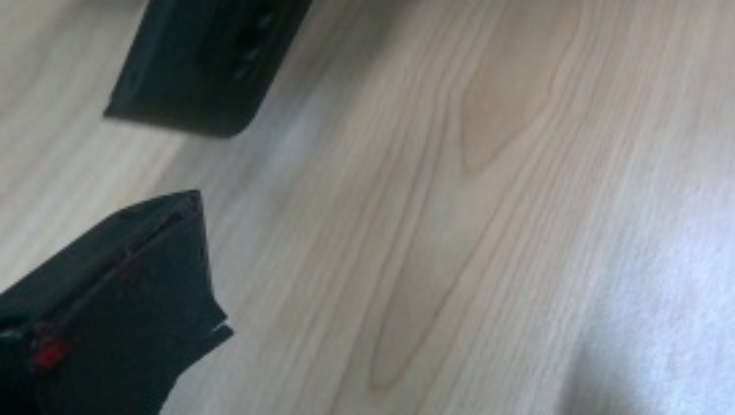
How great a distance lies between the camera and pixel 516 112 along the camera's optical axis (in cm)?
15.8

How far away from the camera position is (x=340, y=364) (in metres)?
0.133

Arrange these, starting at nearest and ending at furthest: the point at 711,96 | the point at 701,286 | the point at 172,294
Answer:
the point at 172,294 < the point at 701,286 < the point at 711,96

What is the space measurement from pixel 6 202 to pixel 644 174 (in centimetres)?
16.5

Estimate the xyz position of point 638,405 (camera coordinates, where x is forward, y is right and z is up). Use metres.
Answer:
(0.121, 0.058, -0.043)

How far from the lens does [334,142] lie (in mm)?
160

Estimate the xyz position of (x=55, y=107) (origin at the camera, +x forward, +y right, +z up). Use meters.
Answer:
(0.175, -0.087, 0.028)

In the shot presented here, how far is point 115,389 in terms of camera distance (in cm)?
6.9

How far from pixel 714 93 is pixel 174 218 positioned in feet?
0.479

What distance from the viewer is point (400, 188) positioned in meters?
0.151

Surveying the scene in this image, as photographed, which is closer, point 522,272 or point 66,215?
point 522,272

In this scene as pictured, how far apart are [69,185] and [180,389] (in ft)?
0.212

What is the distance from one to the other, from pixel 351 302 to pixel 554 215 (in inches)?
2.13

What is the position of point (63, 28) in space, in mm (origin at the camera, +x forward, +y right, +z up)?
(189, -92, 55)

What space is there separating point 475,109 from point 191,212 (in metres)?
0.097

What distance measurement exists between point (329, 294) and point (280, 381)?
22 millimetres

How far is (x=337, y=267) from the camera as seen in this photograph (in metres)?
0.143

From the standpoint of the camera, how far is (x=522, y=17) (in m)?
0.173

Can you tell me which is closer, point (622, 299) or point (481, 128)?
point (622, 299)

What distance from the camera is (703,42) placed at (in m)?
0.162

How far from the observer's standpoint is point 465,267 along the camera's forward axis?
139mm

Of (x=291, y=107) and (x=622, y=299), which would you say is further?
(x=291, y=107)

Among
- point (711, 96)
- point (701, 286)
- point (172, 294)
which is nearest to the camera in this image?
point (172, 294)
